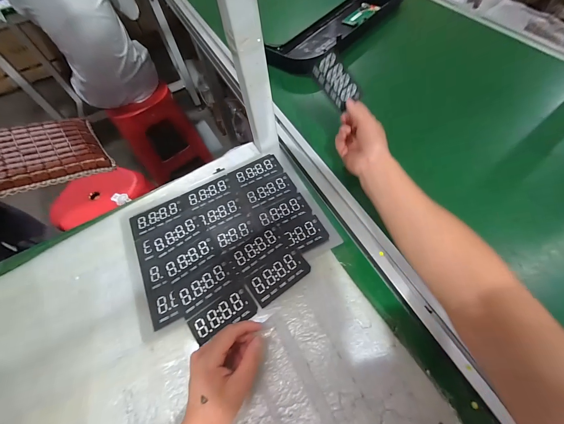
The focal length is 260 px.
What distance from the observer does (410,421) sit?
29.1 centimetres

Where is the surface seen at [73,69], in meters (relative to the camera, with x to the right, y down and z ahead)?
(-0.812, -0.555, 1.015)

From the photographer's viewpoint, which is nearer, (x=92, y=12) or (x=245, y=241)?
(x=245, y=241)

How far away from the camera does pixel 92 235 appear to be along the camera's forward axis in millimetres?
458

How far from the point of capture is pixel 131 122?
1197mm

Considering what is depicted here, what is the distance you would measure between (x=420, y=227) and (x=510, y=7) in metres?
1.282

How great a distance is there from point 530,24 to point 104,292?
5.623 feet

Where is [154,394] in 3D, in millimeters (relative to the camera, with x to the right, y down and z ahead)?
(-162, 232, 330)

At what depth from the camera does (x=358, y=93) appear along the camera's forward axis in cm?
42.5

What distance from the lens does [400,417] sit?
29.3cm

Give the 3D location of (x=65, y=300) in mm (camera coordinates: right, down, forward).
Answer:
(-343, 141, 414)

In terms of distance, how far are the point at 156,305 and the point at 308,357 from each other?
0.228 meters

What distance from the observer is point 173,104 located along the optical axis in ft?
4.271

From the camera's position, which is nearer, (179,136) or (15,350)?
(15,350)

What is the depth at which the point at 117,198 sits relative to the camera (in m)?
0.935

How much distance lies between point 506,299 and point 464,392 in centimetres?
14.6

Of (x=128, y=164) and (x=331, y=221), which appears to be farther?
(x=128, y=164)

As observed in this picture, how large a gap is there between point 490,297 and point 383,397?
0.165 meters

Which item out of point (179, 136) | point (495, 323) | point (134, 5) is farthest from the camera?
point (179, 136)

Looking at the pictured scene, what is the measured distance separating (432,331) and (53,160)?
0.804 metres

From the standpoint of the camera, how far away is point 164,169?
52.68 inches

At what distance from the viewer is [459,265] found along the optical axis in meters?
0.280

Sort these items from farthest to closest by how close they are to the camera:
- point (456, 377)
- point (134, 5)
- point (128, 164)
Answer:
1. point (128, 164)
2. point (134, 5)
3. point (456, 377)
